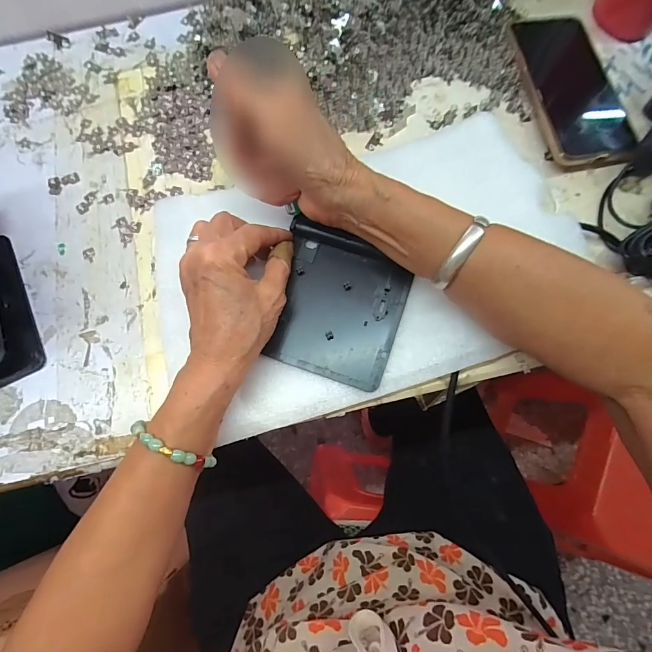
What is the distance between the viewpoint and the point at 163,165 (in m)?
0.347

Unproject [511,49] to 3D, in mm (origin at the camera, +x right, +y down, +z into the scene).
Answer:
(175, -260, 352)

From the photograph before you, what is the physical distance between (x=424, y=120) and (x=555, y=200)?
0.137 metres

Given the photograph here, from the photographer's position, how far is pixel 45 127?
1.194ft

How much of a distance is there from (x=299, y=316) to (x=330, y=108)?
7.98 inches

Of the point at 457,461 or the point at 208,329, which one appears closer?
the point at 208,329

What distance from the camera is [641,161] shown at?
311 millimetres

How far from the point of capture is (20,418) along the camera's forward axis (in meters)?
0.296

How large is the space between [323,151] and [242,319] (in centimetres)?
11.8

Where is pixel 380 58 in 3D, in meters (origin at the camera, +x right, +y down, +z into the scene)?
(0.052, -0.255, 0.357)

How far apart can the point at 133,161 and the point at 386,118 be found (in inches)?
9.47

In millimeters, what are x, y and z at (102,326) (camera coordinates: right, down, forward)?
(-187, 0, 313)

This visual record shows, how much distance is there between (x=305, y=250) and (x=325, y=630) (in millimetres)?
296

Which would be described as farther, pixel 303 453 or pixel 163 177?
pixel 303 453

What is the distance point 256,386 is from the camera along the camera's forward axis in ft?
0.948

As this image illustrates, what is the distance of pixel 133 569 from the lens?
0.227m

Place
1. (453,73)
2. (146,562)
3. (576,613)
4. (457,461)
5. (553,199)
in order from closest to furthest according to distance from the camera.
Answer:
(146,562)
(553,199)
(453,73)
(457,461)
(576,613)

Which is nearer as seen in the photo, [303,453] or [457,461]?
[457,461]

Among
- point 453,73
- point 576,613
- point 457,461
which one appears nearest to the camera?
point 453,73

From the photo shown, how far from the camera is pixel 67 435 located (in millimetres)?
291

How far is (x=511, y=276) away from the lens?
232 millimetres

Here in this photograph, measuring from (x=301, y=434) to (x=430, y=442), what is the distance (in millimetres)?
605

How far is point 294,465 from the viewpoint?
1.056 meters
